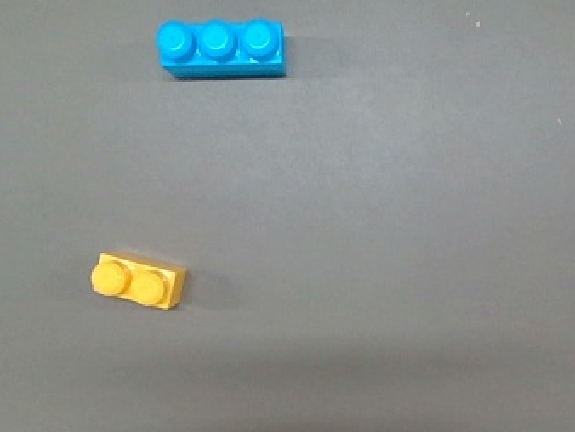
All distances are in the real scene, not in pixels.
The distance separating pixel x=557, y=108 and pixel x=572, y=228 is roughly 101 mm.
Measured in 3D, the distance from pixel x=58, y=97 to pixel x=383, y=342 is 340 mm.
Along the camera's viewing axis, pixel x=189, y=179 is 567 mm out.
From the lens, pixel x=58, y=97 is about 576 mm away.
